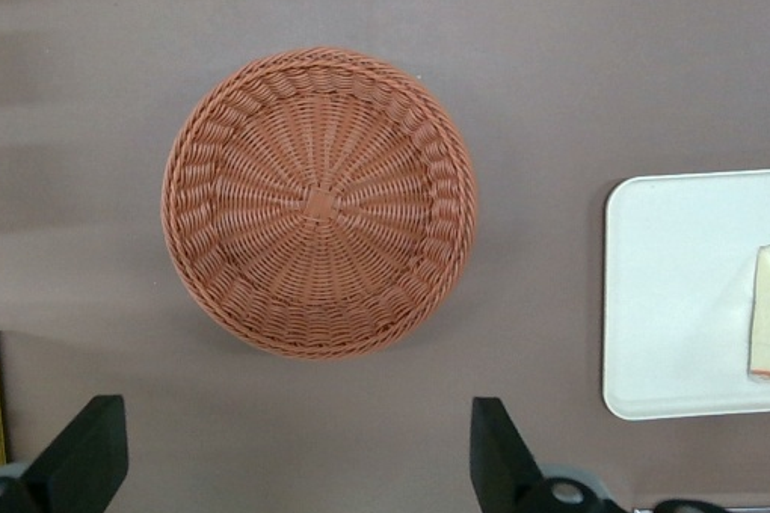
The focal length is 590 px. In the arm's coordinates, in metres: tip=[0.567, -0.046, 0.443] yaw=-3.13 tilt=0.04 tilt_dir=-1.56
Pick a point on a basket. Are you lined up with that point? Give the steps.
Basket: pixel (317, 202)
Spot straight below the gripper: (332, 215)
Offset right in the picture ≈ -0.015 m
Offset up in the picture ≈ 0.013 m
Picture right, in the arm's axes = (cos(yaw), sin(yaw)) = (cos(-3.13), sin(-3.13)) = (-1.000, -0.012)
Picture up, in the arm's axes = (-sin(yaw), cos(yaw)) = (0.012, -1.000)
Move = offset right × picture right + offset up × picture up = -0.015 × (-1.000, -0.012) + 0.013 × (0.012, -1.000) = (0.015, -0.013) m
New position = tip + move = (0.567, -0.046) + (0.015, -0.013) = (0.582, -0.059) m
Distance to move = √(0.015² + (-0.013)²) = 0.01985 m
Lined up (within 0.02 m)? 0.01985 < 0.02, so yes
